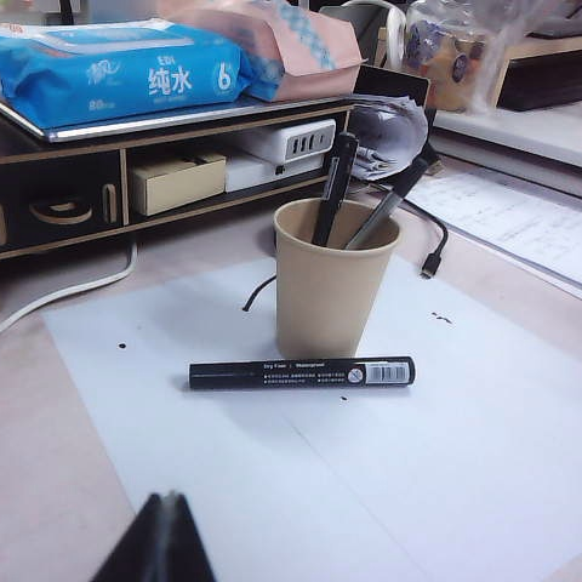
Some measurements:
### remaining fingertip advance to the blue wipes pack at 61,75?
Approx. 30.8cm.

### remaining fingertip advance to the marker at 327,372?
Approx. 20.2cm.

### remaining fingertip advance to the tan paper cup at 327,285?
Approx. 21.0cm.

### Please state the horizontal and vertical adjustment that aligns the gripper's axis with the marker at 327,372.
Move the gripper 7.0cm to the right and 12.3cm down.

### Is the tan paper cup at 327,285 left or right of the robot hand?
The answer is right.

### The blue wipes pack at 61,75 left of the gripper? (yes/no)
Yes.

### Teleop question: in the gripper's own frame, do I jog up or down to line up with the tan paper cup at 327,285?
Move the gripper down.

